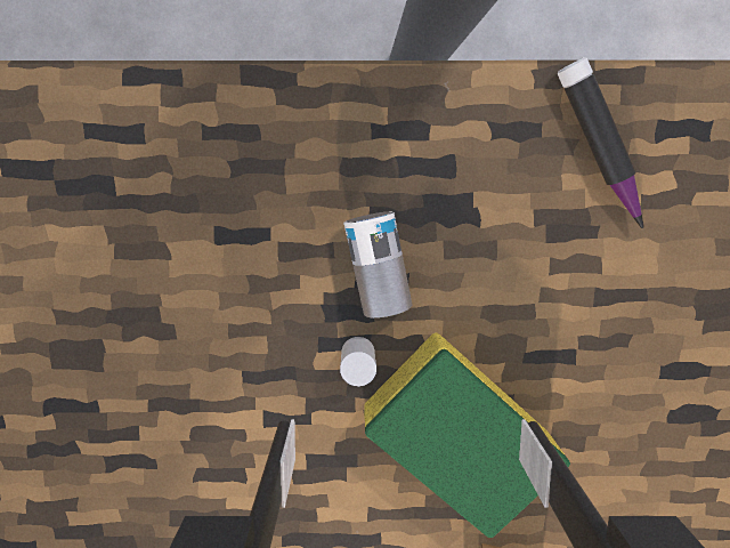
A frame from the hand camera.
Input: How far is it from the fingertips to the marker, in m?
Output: 0.186
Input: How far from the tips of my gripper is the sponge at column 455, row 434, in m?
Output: 0.115
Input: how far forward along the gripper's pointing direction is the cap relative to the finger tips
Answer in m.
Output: 0.106
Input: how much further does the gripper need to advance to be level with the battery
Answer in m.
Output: 0.106
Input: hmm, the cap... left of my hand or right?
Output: left
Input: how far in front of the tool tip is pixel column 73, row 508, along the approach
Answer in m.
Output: 0.129
